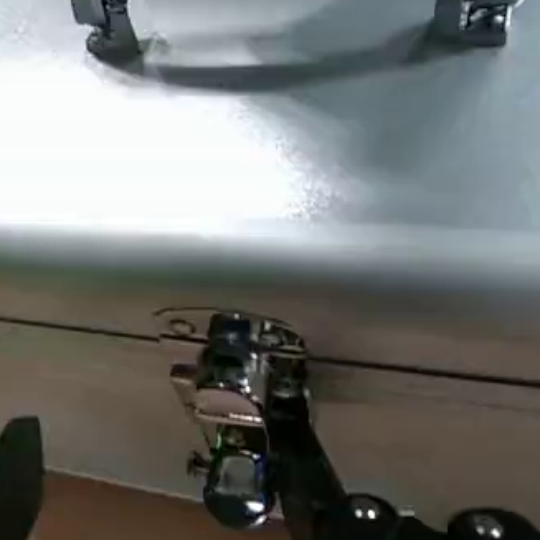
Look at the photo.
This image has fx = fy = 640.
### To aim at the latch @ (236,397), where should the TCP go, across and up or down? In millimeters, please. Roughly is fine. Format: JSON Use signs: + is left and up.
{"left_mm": -17, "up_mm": 19}

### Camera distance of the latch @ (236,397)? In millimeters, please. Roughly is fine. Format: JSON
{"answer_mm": 135}

